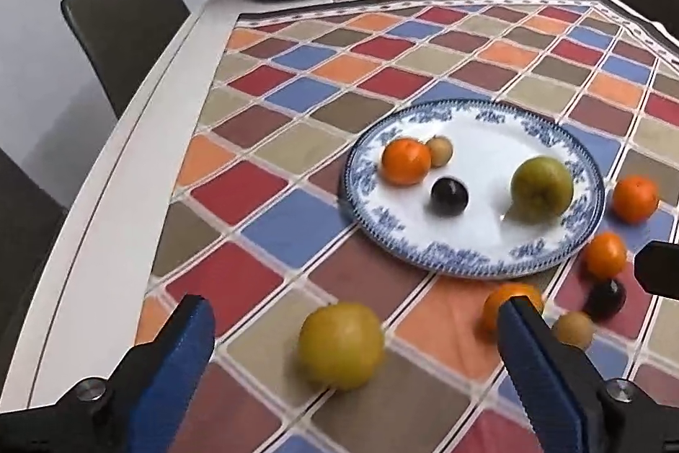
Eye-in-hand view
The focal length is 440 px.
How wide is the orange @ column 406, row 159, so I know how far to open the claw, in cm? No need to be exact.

4 centimeters

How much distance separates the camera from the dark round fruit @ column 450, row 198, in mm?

326 millimeters

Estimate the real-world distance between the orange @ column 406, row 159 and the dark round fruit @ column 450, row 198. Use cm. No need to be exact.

5 centimeters

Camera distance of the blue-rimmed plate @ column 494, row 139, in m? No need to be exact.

0.40 meters

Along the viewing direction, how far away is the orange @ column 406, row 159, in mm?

350 millimeters

